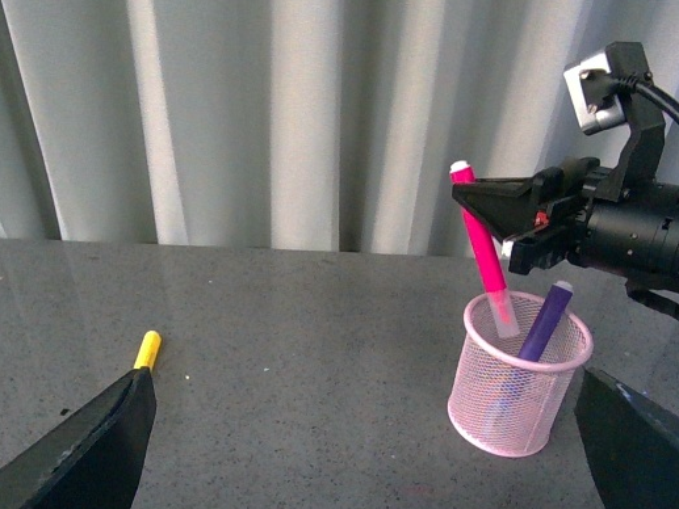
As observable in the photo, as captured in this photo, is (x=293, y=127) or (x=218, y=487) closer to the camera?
(x=218, y=487)

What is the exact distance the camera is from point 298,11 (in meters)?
0.52

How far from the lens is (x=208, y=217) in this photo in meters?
0.65

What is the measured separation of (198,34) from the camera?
0.54 meters

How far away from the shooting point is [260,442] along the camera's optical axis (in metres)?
0.39

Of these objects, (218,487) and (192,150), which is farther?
(192,150)

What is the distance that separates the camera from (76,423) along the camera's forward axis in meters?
0.08

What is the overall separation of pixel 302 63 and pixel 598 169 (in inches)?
13.36

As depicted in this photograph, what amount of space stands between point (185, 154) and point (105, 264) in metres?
0.16

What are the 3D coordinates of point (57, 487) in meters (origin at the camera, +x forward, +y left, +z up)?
(0.065, 0.037, -0.031)

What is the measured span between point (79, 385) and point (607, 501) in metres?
0.43

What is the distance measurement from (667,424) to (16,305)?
1.930 feet

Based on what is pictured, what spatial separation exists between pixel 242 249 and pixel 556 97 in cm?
39.7

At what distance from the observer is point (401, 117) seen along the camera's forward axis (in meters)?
0.59

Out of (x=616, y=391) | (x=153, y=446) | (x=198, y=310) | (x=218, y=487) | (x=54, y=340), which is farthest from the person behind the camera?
(x=198, y=310)

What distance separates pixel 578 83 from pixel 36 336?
489 millimetres

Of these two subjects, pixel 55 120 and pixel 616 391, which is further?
pixel 55 120

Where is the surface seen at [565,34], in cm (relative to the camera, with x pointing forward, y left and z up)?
(53.5, -22.2, 21.6)

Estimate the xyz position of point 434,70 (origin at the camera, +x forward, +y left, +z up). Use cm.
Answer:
(55.7, -9.7, 19.1)

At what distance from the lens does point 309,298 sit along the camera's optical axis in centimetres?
57.1

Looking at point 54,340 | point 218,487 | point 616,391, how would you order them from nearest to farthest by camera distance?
point 616,391, point 218,487, point 54,340

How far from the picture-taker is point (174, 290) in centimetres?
56.7

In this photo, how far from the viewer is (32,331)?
0.49 metres
